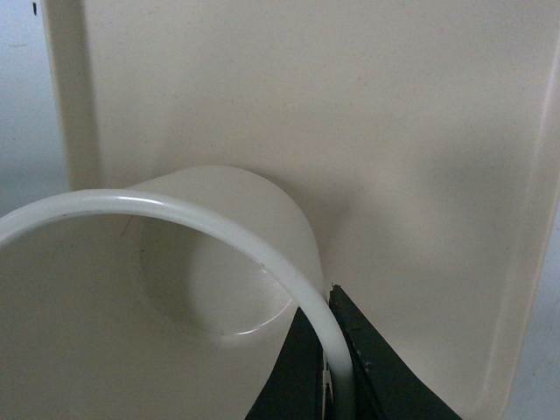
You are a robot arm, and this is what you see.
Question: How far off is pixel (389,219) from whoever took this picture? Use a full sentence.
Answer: The estimated depth of pixel (389,219) from the camera is 0.166 metres.

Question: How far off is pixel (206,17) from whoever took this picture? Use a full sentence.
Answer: The estimated depth of pixel (206,17) from the camera is 0.140 metres.

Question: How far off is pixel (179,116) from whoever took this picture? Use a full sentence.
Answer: The estimated depth of pixel (179,116) from the camera is 0.148 metres.

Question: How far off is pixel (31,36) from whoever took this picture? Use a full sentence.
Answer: The estimated depth of pixel (31,36) from the camera is 0.141 metres.

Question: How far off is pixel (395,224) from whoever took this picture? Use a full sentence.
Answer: The estimated depth of pixel (395,224) from the camera is 0.167 metres.

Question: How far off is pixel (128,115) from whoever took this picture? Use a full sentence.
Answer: The estimated depth of pixel (128,115) from the camera is 0.147 metres.

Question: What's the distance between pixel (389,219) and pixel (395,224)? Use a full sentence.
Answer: In the real scene, pixel (389,219) and pixel (395,224) are separated by 0.004 metres, point to point.

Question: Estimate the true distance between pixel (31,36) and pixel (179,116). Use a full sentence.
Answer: The estimated distance from pixel (179,116) to pixel (31,36) is 0.067 metres.

